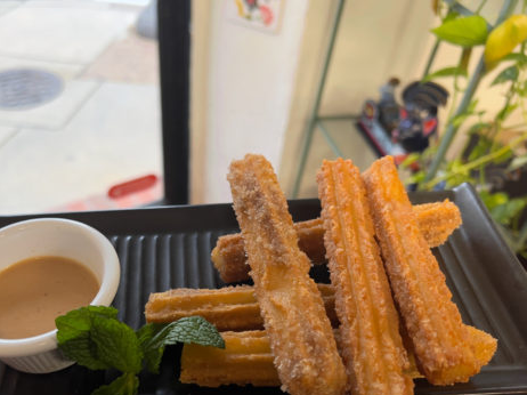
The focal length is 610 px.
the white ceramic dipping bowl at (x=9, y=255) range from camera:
263 millimetres
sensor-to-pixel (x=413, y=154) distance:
378 millimetres
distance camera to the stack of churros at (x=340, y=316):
234 millimetres
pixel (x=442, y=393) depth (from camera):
233 millimetres
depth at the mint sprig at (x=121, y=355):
227 millimetres
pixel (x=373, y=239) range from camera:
254 millimetres
